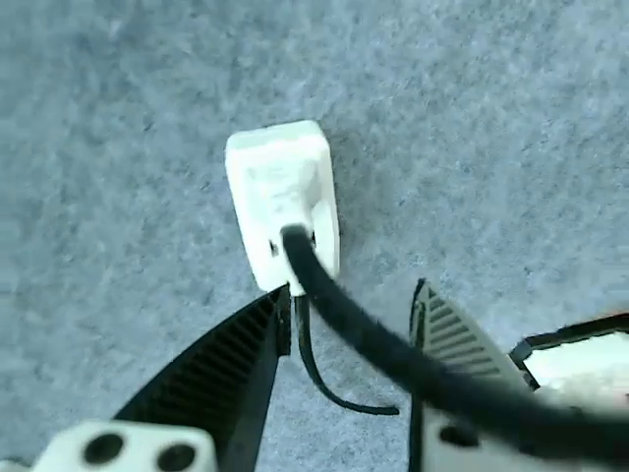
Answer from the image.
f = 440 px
### Give me the difference in range between pixel (83, 229) and the white rectangular outlet socket at pixel (283, 196), the first being farther. Round it.
3 centimeters

### Pixel (490, 54) is how far from the white rectangular outlet socket at pixel (283, 196)? Round it.
8 centimeters

### Farther one, pixel (189, 91) or pixel (537, 228)?
pixel (537, 228)

### What's the camera's distance to pixel (483, 22)? Round it.
13 centimeters

